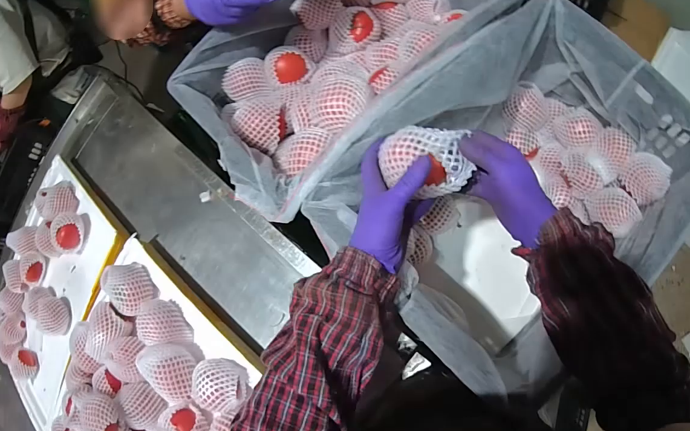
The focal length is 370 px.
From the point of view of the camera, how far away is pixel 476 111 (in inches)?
19.58

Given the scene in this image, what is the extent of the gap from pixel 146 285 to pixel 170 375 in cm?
17.5

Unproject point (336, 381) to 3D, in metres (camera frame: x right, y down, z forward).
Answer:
(-0.009, 0.146, 0.307)

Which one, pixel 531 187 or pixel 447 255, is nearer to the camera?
pixel 531 187

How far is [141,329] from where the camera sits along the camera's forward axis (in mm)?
482

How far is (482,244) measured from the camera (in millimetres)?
623

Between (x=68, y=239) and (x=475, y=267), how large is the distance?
32.84 inches

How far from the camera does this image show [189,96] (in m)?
0.529

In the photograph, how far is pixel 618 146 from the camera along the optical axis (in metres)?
0.473

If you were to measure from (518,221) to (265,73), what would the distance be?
0.482m

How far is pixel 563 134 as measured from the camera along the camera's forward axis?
550 mm

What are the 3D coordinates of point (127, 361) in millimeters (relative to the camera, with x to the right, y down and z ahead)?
(-355, 217, 488)

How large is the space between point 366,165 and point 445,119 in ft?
0.524

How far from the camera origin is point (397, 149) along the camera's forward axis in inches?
14.56

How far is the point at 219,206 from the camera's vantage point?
62.5 centimetres

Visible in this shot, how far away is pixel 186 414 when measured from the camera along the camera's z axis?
1.495 ft

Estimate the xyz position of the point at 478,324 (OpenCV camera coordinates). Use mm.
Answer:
(224, 178, 575)

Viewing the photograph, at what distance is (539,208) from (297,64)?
1.500 feet

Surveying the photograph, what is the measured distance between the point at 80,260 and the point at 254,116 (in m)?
0.519
